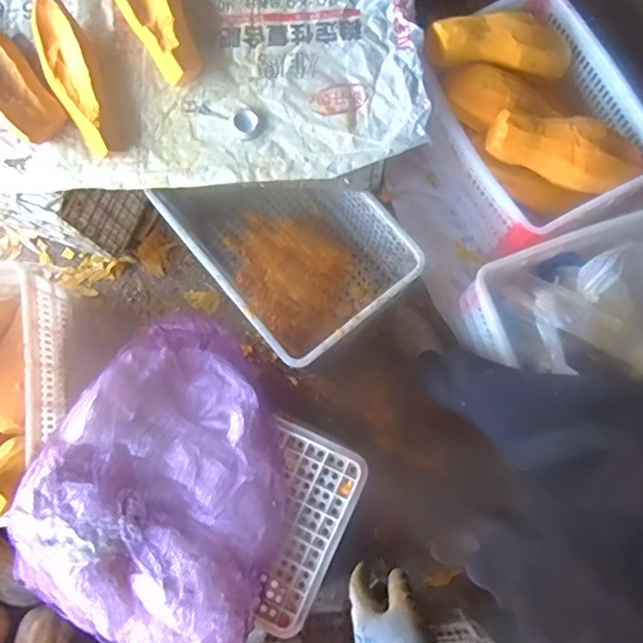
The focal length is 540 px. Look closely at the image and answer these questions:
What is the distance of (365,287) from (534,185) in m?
0.446

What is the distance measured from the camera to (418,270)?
1072 mm

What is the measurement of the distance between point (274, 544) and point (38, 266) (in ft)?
2.857

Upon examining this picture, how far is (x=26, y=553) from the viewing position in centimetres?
91.5

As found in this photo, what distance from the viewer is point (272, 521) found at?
37.71 inches

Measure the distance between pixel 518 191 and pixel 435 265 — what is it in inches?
10.88

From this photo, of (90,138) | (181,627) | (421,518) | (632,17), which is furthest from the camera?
(632,17)

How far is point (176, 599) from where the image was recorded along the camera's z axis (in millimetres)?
866

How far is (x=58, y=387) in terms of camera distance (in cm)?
113.1

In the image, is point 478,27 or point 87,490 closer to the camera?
point 87,490

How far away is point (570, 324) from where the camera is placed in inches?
39.45

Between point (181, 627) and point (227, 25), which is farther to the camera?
point (227, 25)

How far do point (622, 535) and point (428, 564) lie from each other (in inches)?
41.31

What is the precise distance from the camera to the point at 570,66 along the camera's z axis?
4.012ft

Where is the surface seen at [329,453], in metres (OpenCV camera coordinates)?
(0.015, 0.243, 0.996)

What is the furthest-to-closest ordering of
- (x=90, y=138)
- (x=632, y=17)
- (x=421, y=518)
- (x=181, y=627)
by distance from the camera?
(x=632, y=17)
(x=421, y=518)
(x=90, y=138)
(x=181, y=627)

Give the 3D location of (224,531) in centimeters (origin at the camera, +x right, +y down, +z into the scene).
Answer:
(-16.9, 36.6, 94.9)

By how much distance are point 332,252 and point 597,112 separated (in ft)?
2.251

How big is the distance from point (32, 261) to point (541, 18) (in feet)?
4.289

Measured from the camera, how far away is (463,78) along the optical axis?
1108 millimetres

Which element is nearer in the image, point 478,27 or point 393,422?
point 478,27

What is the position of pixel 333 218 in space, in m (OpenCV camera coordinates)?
(0.031, -0.256, 1.329)

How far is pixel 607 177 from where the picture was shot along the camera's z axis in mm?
1079
